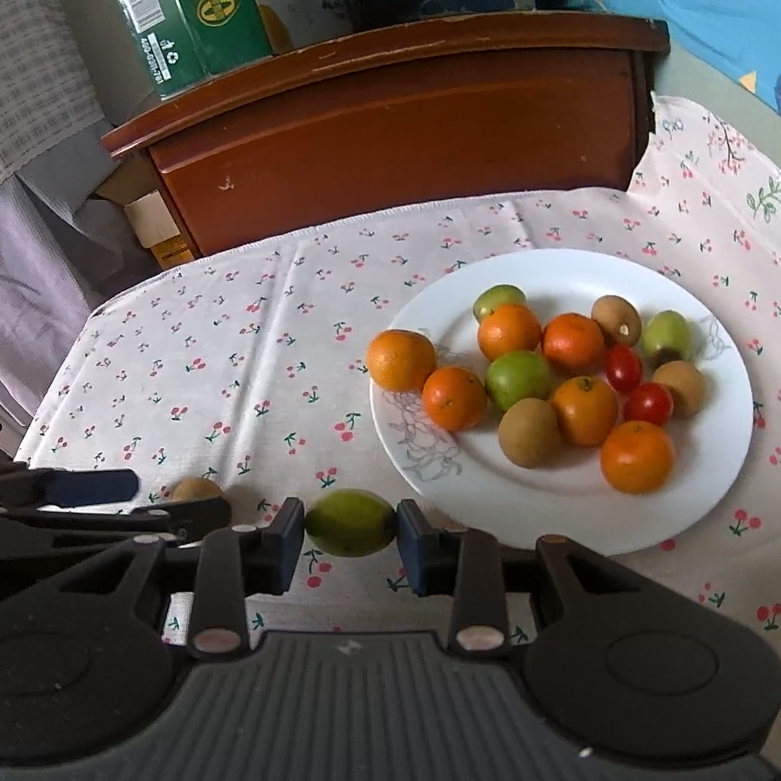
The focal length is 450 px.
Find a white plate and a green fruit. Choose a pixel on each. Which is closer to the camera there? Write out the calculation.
White plate: pixel (563, 264), depth ~ 25.5 cm
Green fruit: pixel (350, 522), depth ~ 13.5 cm
Compare the depths: 13.5 < 25.5
Closer to the camera: green fruit
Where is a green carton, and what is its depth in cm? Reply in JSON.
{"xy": [197, 42], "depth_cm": 25.0}
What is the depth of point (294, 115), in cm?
30.7
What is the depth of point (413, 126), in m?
0.308
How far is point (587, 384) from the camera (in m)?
0.172
